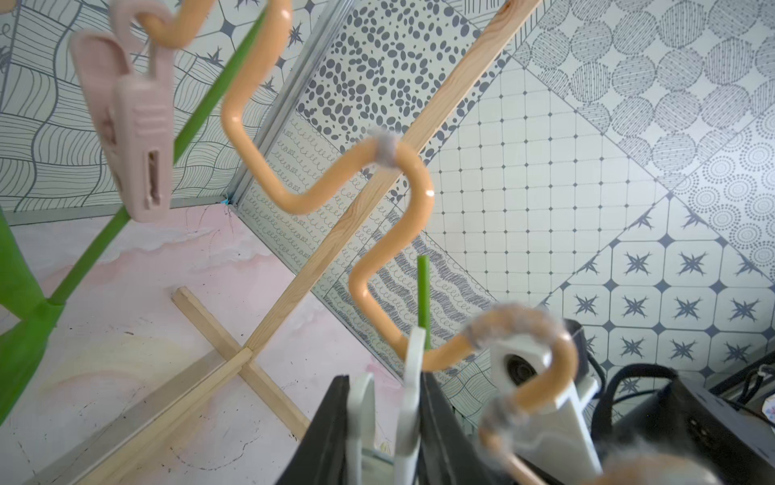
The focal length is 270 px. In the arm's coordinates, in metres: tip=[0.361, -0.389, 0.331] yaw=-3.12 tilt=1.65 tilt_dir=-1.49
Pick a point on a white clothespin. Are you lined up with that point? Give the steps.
White clothespin: pixel (412, 360)
Spot straight below the gripper: (382, 390)
Gap right in the picture ≈ -0.002 m
Gap up in the picture ≈ -0.003 m
Picture right, in the arm's axes = (cos(yaw), sin(yaw)) = (cos(-3.12), sin(-3.12)) = (-1.000, -0.022)
Picture up, in the arm's axes = (-sin(yaw), cos(yaw)) = (0.022, -1.000)
Move = gap right × picture right + gap up × picture up = -0.002 × (-1.000, -0.022) + (-0.003) × (0.022, -1.000) = (0.002, 0.003) m
New position = tip + move = (0.361, -0.389) + (0.002, 0.003) = (0.363, -0.386) m
Distance to move = √(0.002² + 0.003²) = 0.004 m
Lined up (within 0.02 m)? 0.004 < 0.02, so yes
